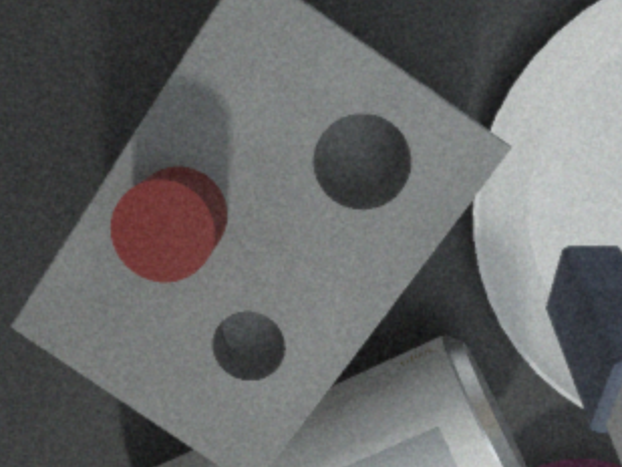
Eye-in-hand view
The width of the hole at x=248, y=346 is 18 mm.
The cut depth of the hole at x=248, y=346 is 14 mm.
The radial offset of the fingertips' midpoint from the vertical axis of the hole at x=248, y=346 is 40 mm.
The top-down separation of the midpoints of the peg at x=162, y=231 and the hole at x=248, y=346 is 37 mm.
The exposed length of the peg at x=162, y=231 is 17 mm.
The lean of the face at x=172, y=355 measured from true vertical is 90°.
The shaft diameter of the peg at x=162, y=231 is 23 mm.
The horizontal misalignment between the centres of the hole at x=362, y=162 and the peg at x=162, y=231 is 45 mm.
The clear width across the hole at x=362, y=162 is 23 mm.
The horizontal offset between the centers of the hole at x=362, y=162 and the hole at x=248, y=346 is 54 mm.
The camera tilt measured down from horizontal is 75°.
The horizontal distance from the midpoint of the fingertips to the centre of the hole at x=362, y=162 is 22 mm.
